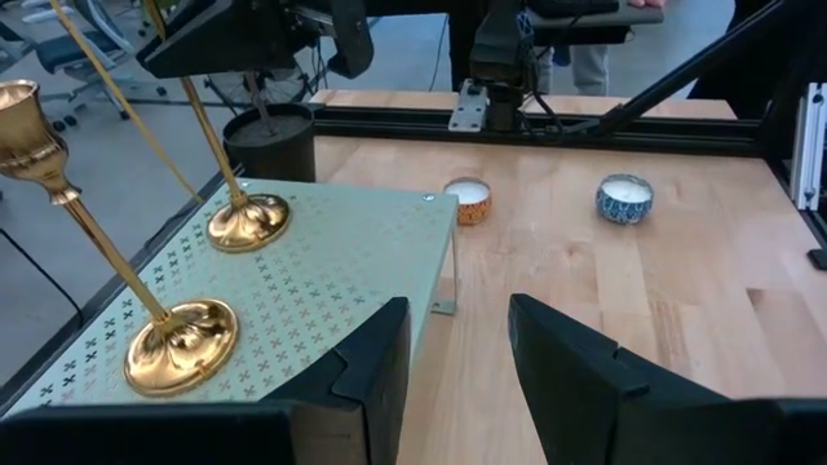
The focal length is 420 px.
Question: Suppose you trimmed away the right half of the picture. Would most of the blue-and-white bowl @ [624, 212] remain?
A) yes
B) no
Answer: B) no

Question: Suppose the gold candle stick holder @ [182, 346] gets bumped rightward in the photo. Does that move it toward the centre?
A) yes
B) no
Answer: A) yes

